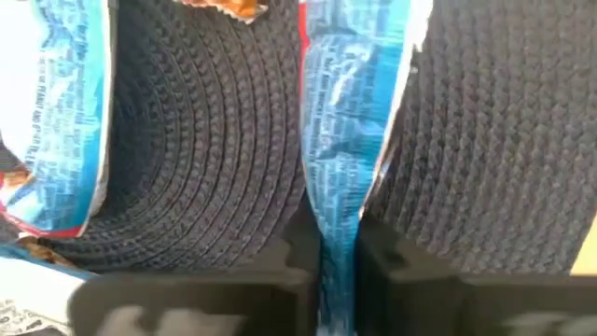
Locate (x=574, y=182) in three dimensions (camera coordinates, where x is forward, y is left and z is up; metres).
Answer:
(0.109, -0.100, -0.005)

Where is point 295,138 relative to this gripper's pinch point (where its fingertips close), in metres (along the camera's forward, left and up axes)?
(0.001, 0.011, 0.029)

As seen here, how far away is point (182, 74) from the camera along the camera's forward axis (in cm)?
10.7

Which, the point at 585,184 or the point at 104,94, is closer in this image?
the point at 104,94

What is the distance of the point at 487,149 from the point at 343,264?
0.228ft

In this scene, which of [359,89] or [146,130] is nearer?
[359,89]

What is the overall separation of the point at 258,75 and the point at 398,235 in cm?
7.0

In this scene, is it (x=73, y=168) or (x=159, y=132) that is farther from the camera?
(x=159, y=132)

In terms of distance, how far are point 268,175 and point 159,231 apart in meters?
0.049

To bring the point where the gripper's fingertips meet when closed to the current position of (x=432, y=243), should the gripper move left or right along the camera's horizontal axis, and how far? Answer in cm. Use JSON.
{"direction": "right", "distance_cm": 4.1}

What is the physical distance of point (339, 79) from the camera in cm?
7.4

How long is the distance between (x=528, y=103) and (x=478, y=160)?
25 millimetres

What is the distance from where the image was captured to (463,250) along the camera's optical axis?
115 mm

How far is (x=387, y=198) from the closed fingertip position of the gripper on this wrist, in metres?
0.025

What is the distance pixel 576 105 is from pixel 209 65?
12.9 centimetres

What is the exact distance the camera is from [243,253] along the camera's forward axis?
0.118 m

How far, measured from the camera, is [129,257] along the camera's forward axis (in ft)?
0.397

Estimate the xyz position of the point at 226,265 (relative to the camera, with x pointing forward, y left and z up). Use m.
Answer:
(0.120, 0.028, -0.039)

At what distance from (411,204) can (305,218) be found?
0.158ft

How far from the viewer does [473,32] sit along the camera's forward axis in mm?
102

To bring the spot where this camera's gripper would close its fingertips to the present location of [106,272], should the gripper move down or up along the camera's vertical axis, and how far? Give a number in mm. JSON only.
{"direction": "down", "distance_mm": 24}

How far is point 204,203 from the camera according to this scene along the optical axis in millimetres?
115

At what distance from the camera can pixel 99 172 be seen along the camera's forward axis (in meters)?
0.091

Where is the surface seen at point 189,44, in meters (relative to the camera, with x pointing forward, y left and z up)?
(0.105, 0.038, 0.043)

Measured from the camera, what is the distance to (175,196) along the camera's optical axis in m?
0.115
